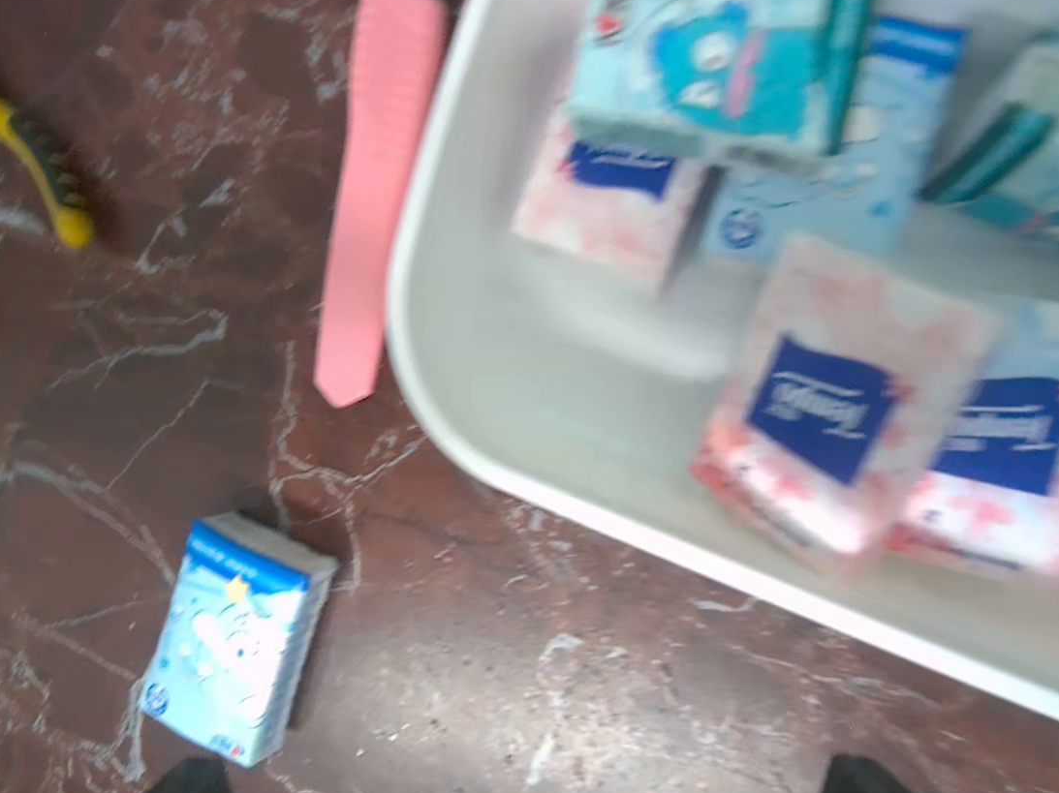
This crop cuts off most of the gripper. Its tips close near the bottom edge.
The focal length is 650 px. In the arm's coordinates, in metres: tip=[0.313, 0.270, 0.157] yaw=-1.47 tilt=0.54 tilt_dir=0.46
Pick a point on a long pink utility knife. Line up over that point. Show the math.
Long pink utility knife: pixel (384, 188)
Spot straight below the gripper: (608, 588)
Error right in the picture ≈ -0.080 m
Error up in the picture ≈ 0.134 m
Picture right, in the arm's axes = (cos(yaw), sin(yaw)) = (cos(-1.47), sin(-1.47)) = (0.101, -0.995)
Picture up, in the arm's axes = (-sin(yaw), cos(yaw)) = (0.995, 0.101)
Move = error right * picture right + error up * picture up = -0.080 * (0.101, -0.995) + 0.134 * (0.995, 0.101) = (0.125, 0.093) m
Target = tip + move = (0.313, 0.270) + (0.125, 0.093) = (0.438, 0.363) m
Distance to move = sqrt(0.125^2 + 0.093^2) = 0.156 m
Lined up before the move (within 0.02 m)? 0.156 >= 0.02, so no
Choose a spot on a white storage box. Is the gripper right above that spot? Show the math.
White storage box: pixel (445, 249)
Spot straight below the gripper: (608, 588)
Error right in the picture ≈ -0.046 m
Error up in the picture ≈ 0.103 m
Picture right, in the arm's axes = (cos(yaw), sin(yaw)) = (cos(-1.47), sin(-1.47)) = (0.101, -0.995)
Picture up, in the arm's axes = (-sin(yaw), cos(yaw)) = (0.995, 0.101)
Move = error right * picture right + error up * picture up = -0.046 * (0.101, -0.995) + 0.103 * (0.995, 0.101) = (0.098, 0.056) m
Target = tip + move = (0.313, 0.270) + (0.098, 0.056) = (0.411, 0.326) m
Distance to move = sqrt(0.098^2 + 0.056^2) = 0.113 m
Lined up (within 0.02 m)? 0.113 >= 0.02, so no
